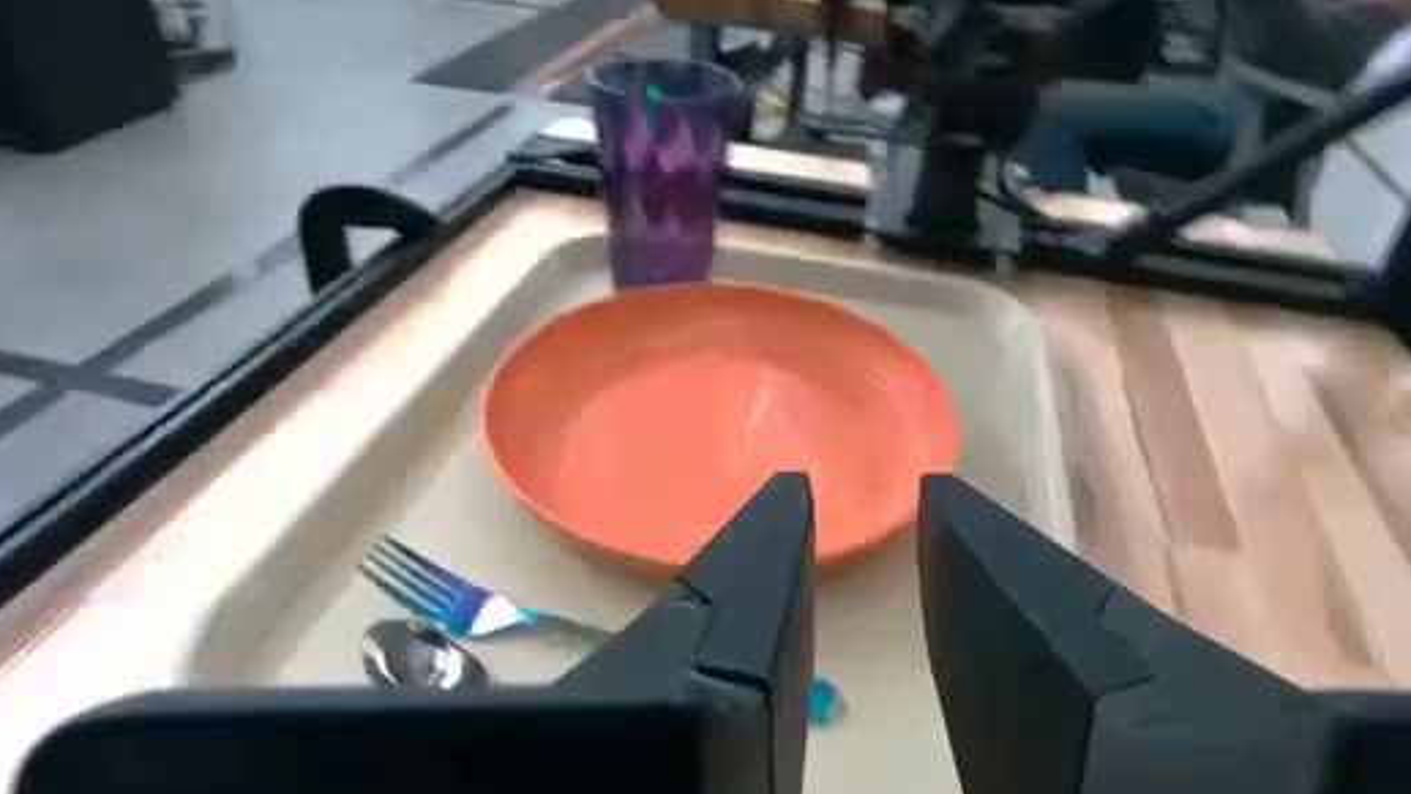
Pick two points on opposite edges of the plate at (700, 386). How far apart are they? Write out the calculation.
Actual span ≈ 24.3 cm
Opposite edges: (487, 433), (953, 417)
Span in the image = sqrt((953 - 487)^2 + (433 - 417)^2) = 466 px
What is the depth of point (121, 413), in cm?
168.1
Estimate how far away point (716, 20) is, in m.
1.611
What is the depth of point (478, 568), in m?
0.395
